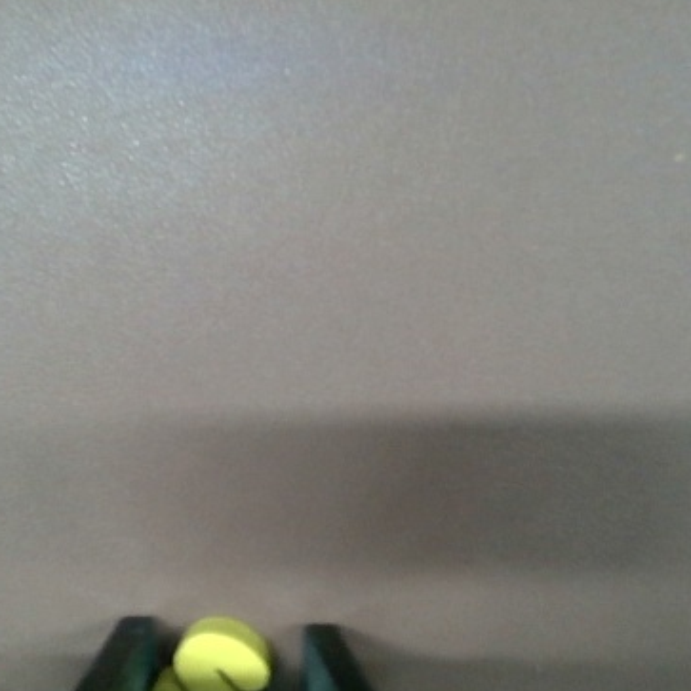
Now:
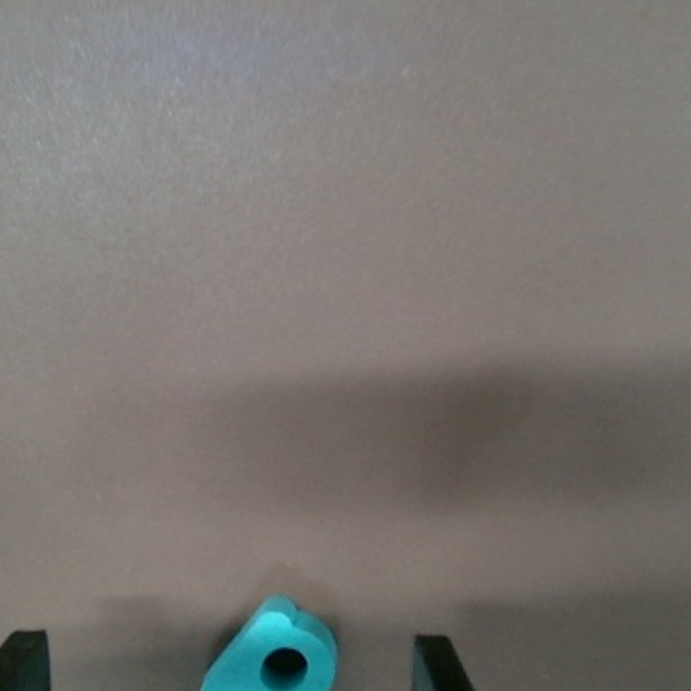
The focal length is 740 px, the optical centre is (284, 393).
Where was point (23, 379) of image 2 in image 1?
out of view
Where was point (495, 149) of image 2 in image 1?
[222, 221]
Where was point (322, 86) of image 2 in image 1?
[41, 139]
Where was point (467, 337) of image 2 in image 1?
[185, 422]
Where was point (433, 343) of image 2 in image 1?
[149, 425]
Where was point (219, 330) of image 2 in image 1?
out of view
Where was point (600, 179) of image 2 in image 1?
[332, 263]
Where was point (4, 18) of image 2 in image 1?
out of view
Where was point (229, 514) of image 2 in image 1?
out of view
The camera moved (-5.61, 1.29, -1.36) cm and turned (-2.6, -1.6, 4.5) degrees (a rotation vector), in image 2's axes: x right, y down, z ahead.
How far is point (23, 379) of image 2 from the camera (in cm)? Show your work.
Match in image 1: out of view, so can't triangulate
Estimated depth: about 17.3 cm
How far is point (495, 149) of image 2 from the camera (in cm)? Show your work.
Match in image 1: (222, 221)
Lens distortion: small
With the camera's turn undone = (222, 221) rotated by (2.6, 1.6, -4.5) degrees = (227, 190)
Disparity in x = 227 - 495 = -268 px
Pixels from centre = 227 - 284 = -57 px
Depth = (focal length * move right - pixels from centre * move ahead) / disparity = (740 * (-5.61) - (-57) * (-1.36)) / (-268) = (-4151.4 - 77.52) / (-268) = -4228.92 / (-268) = 15.8 cm
